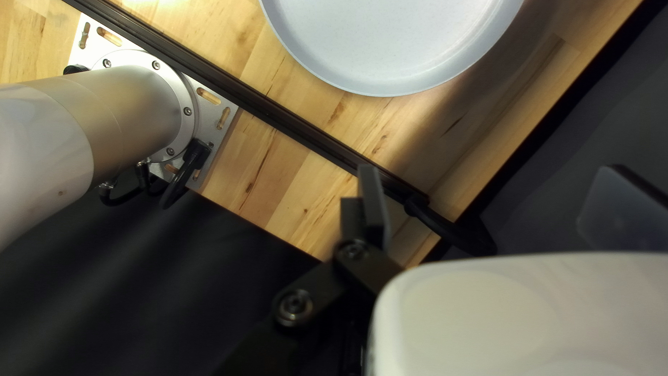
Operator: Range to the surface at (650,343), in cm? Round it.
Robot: 6 centimeters.
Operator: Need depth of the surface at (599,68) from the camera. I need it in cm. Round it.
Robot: 36 centimeters.
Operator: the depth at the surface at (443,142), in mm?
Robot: 404 millimeters.
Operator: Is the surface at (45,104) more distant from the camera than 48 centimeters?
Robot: No.
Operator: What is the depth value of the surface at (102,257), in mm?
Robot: 429 millimeters.
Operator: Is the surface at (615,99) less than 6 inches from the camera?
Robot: No.
